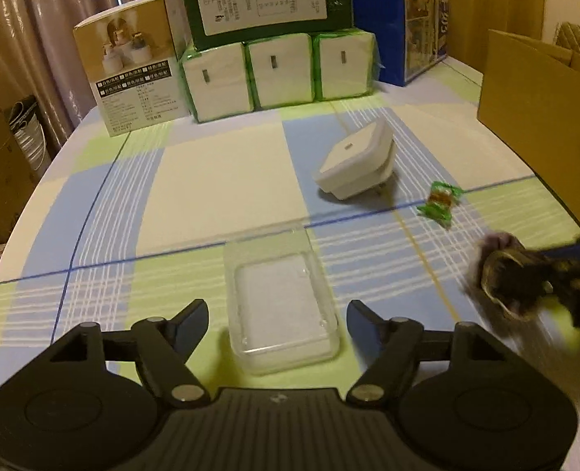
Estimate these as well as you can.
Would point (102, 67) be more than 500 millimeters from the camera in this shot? No.
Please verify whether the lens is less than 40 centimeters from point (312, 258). Yes.
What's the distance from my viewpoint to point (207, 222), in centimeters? 25.0 centimeters.
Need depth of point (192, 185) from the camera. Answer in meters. 0.286 meters.
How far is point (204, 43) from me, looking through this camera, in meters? 0.306 meters.
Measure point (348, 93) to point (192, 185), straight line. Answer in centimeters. 24.7 centimeters.
